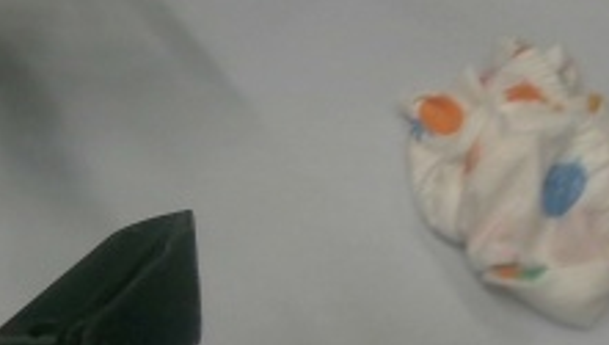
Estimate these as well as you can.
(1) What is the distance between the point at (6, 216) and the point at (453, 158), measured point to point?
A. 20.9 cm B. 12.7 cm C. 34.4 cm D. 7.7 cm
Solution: A. 20.9 cm
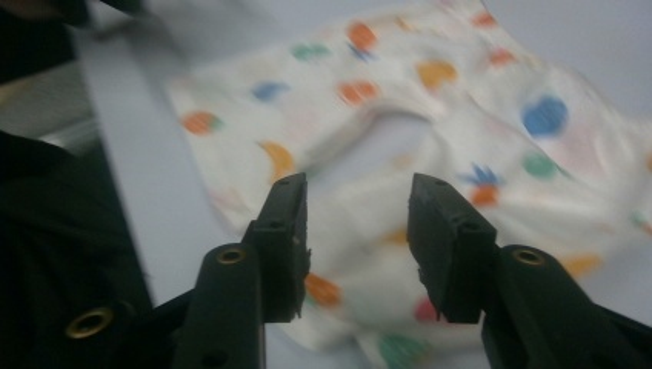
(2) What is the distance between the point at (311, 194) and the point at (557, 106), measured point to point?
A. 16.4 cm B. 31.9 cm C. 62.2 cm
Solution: A. 16.4 cm
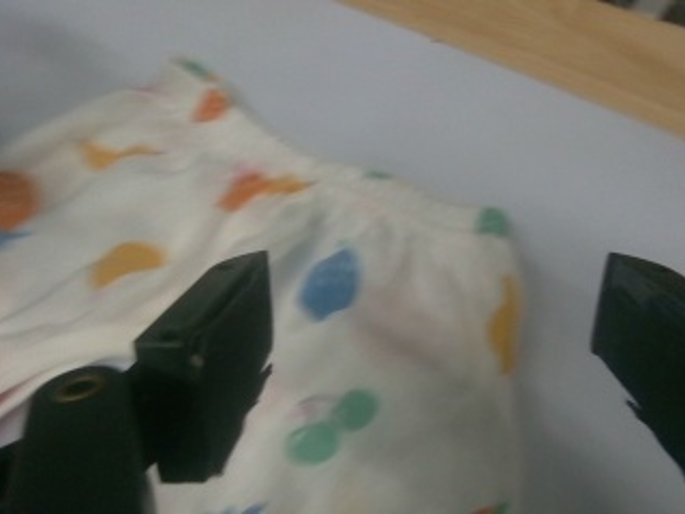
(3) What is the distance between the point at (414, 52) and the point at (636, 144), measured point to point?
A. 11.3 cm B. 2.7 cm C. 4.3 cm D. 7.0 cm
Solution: A. 11.3 cm
